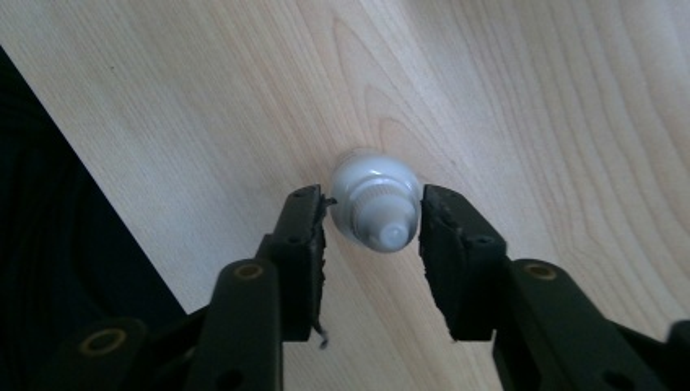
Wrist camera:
Pixel (601, 70) lies at roughly 15.3 centimetres from the camera.
From the viewpoint of this photo, pixel (502, 61) is 15.2 centimetres away.
In this image, pixel (48, 311) is behind pixel (352, 292) by roughly 8.0 centimetres.
Taking depth into account, pixel (671, 297) and pixel (352, 292) are 16.0 centimetres apart.
The photo places pixel (671, 297) at a depth of 17.6 centimetres.
Looking through the camera, pixel (532, 175) is about 16.2 centimetres away.
